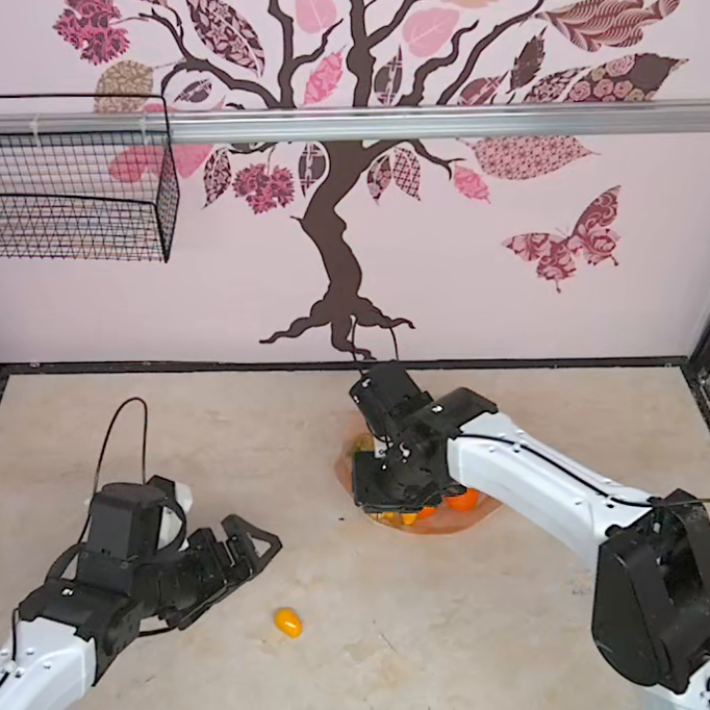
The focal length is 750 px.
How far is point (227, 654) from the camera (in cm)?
93.0
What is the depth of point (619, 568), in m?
0.534
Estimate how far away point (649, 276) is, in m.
1.179
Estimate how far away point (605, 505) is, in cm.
57.8
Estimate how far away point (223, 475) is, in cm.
110.1
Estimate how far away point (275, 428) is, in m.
1.161
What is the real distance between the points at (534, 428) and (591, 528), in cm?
60.6
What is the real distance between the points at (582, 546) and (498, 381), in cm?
66.2
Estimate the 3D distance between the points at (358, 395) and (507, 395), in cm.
46.5
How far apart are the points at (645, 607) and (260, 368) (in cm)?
79.9
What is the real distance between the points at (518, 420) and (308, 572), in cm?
42.0
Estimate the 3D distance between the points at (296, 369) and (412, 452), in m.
0.571
